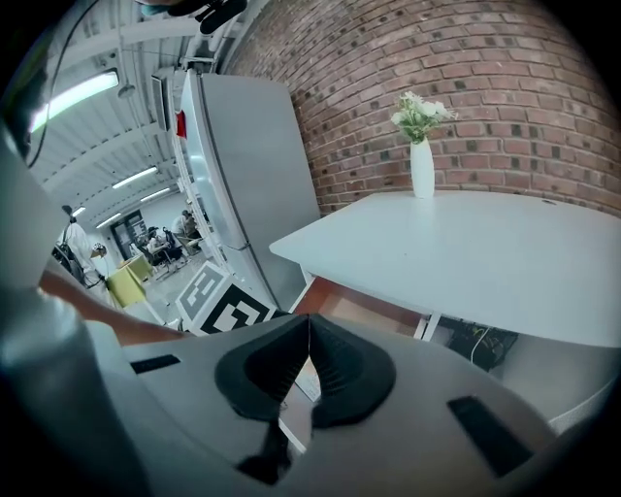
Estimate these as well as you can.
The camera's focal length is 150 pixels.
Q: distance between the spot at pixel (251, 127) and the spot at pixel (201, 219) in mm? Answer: 712 mm.
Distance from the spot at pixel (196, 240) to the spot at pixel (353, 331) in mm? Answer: 3866 mm.
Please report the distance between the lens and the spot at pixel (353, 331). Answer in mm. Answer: 77 mm.
